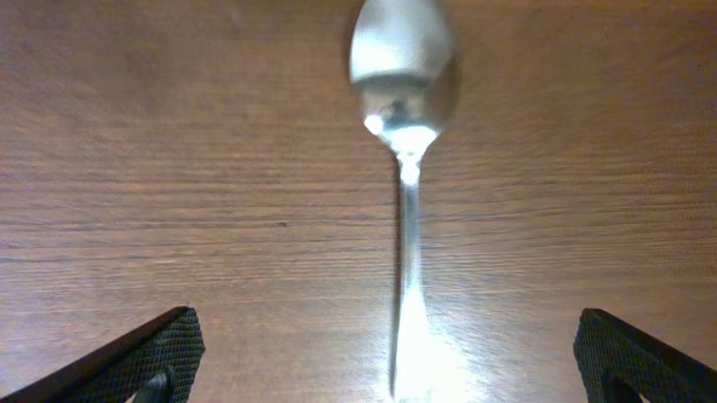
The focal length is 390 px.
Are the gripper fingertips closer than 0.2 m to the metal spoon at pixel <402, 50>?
yes

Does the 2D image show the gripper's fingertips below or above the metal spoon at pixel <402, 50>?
below

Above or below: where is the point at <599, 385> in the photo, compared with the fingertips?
below

